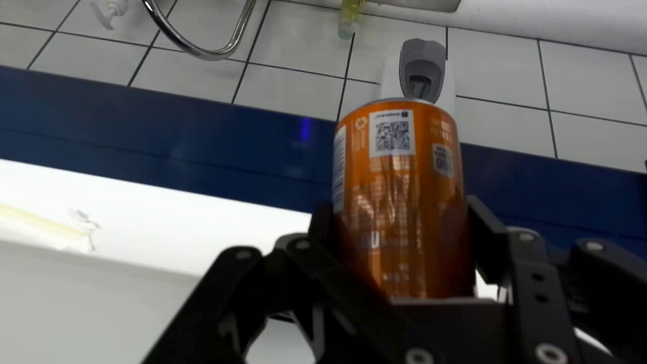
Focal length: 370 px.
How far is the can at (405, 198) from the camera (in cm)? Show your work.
Actual size ≈ 5.2 cm
Opposite edges: (332, 198), (464, 198)
Apparent size = 464 - 332 = 132 px
Distance from the camera = focal length * actual size / apparent size = 370 * 5.2 / 132 = 14.6 cm
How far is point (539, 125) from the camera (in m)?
0.714
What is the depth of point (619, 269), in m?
0.105
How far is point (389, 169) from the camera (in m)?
0.140
